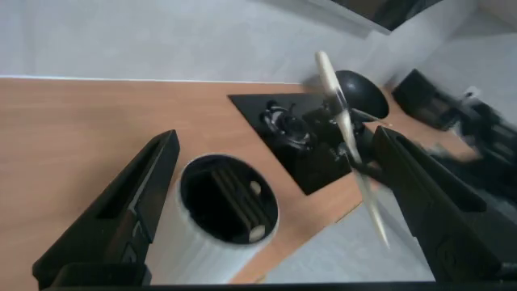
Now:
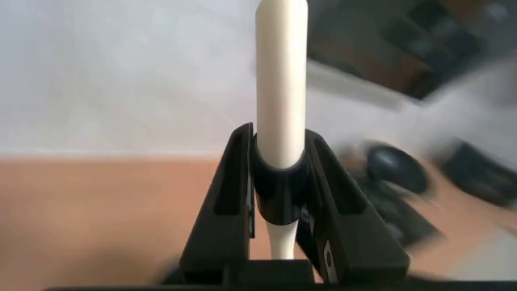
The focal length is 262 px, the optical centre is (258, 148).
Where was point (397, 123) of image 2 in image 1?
[362, 50]
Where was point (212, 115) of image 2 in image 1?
[187, 37]
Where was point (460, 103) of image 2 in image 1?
[419, 32]
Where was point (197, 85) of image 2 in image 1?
out of view
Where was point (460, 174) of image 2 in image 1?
[409, 100]
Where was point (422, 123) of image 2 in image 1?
[383, 51]
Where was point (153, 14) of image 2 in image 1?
out of view
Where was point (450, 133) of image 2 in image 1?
[405, 62]
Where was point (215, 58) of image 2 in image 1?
out of view
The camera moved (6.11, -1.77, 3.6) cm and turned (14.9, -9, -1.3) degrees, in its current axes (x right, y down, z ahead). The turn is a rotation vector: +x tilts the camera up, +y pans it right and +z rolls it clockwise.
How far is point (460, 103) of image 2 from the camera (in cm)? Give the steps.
Same point in image 1: (419, 32)
Lens distortion: small
Corrected for the turn = (419, 32) rotated by (-14.9, 9, 1.3) degrees = (468, 102)
Shift in x = 468 - 460 = 8 px, too small to triangulate
Depth ≈ 126.6 cm
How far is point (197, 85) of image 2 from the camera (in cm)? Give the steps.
Same point in image 1: out of view, so can't triangulate
Depth ≈ 67.7 cm
